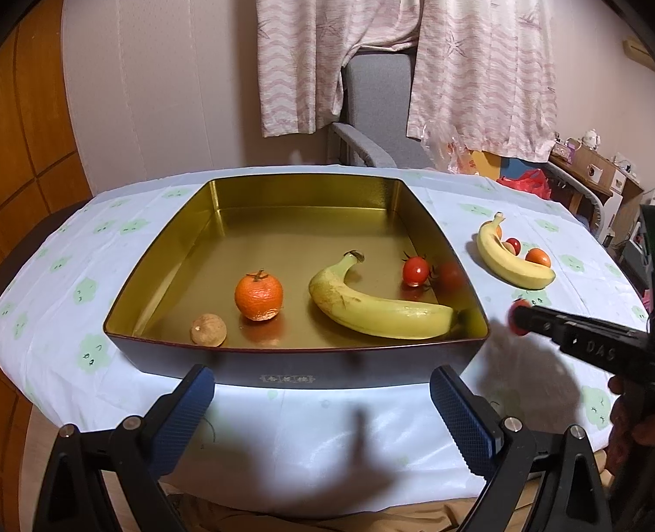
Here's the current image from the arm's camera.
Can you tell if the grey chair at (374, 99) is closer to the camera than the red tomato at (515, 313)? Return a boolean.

False

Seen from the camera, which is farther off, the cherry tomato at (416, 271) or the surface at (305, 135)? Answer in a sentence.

Between the surface at (305, 135) and the cherry tomato at (416, 271), the one that lies farther from the camera is the surface at (305, 135).

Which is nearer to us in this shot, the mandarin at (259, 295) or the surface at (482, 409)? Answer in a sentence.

Checking the mandarin at (259, 295) against the surface at (482, 409), the one with less depth is the surface at (482, 409).

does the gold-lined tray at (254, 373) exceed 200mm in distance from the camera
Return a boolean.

False

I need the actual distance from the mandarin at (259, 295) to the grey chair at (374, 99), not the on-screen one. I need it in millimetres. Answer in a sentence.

Measured in 3D, the distance from the mandarin at (259, 295) to the grey chair at (374, 99) is 1010mm.

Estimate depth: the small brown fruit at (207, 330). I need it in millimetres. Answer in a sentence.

Measured from the camera, the small brown fruit at (207, 330) is 178mm away.

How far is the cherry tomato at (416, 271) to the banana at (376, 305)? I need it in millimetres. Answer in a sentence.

In the real scene, the cherry tomato at (416, 271) and the banana at (376, 305) are separated by 73mm, point to point.

